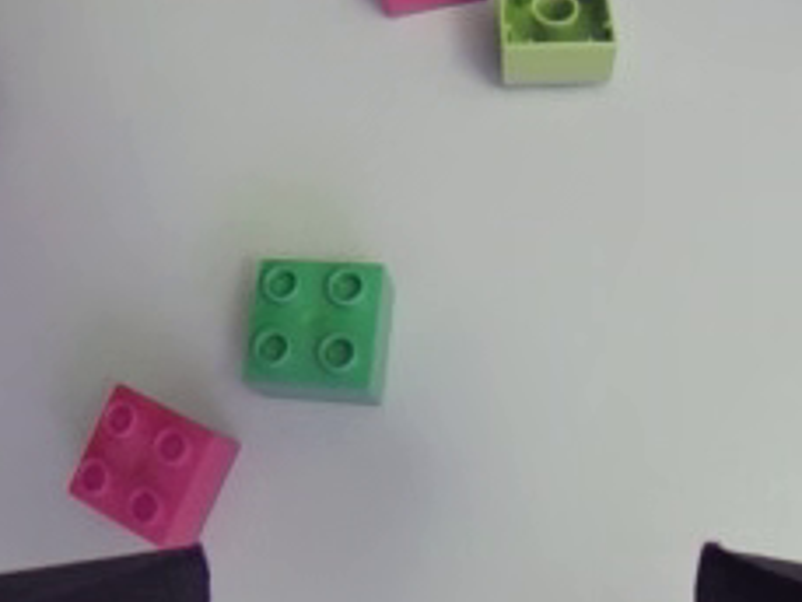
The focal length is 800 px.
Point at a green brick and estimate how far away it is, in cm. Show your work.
Location: (320, 334)
Opposite edges: (251, 326), (387, 334)
Size in pixels = sqrt((387 - 251)^2 + (334 - 326)^2) = 136 px
Physical size: about 3.4 cm
Distance from the camera = focal length * physical size / size in pixels = 800 * 3.4 / 136 = 20.0 cm
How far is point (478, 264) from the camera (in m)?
0.210
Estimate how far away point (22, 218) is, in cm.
22.2
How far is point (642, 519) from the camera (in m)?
0.192
